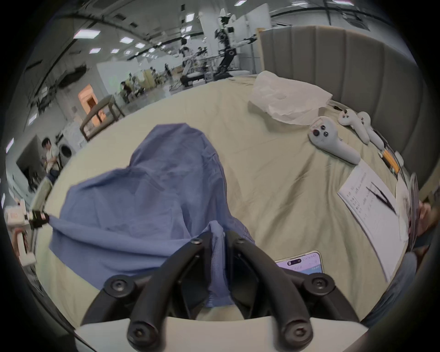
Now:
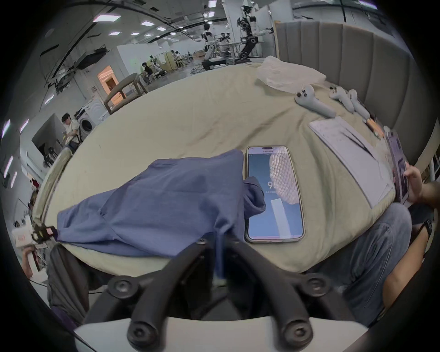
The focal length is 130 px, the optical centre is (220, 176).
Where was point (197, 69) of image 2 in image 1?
[176, 86]
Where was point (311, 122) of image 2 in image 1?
[341, 185]
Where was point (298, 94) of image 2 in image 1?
[315, 131]
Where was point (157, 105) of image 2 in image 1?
[125, 145]
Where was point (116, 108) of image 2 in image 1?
[93, 134]
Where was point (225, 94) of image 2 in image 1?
[212, 132]
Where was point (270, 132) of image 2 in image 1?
[294, 221]
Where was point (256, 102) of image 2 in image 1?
[260, 149]
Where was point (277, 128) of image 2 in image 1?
[303, 209]
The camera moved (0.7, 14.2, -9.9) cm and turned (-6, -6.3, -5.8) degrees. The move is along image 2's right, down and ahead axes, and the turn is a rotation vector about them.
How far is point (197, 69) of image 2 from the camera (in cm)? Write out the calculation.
Same point in image 1: (176, 86)
Lens distortion: too large to triangulate
Depth: about 340.0 cm
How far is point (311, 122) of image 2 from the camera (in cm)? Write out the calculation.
Same point in image 1: (341, 185)
Lens distortion: too large to triangulate
Depth: about 23.7 cm
